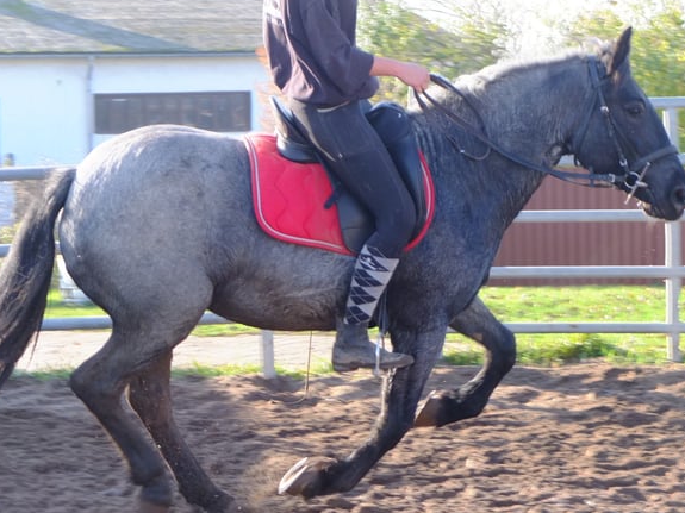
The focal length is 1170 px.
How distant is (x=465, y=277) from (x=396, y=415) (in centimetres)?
67

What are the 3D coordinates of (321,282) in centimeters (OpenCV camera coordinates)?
(-9, 11, 489)

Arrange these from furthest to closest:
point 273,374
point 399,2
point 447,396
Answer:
point 399,2 → point 273,374 → point 447,396

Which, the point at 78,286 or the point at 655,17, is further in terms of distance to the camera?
the point at 655,17

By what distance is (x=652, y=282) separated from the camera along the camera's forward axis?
1559 centimetres

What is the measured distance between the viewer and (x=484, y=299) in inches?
497

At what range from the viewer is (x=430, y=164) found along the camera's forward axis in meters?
5.15

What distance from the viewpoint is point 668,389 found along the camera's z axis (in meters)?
6.98

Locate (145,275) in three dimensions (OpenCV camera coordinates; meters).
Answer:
(-0.77, 0.07, 4.64)

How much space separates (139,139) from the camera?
4824 millimetres

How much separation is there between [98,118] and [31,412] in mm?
20034

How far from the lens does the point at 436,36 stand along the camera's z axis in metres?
13.6

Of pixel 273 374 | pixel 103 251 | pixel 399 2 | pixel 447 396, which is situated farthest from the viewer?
pixel 399 2

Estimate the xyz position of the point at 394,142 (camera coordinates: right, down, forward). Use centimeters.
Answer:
(22, -48, 495)

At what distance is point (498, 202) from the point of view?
17.1 feet

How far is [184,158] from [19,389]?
2.96 meters

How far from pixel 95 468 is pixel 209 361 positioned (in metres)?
3.46

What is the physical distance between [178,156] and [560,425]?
273 centimetres

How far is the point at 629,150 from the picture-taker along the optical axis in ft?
17.3

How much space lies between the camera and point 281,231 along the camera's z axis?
476 centimetres

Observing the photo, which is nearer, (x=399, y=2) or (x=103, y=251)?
(x=103, y=251)

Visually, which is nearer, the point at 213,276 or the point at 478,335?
the point at 213,276

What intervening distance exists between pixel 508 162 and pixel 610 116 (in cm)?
51
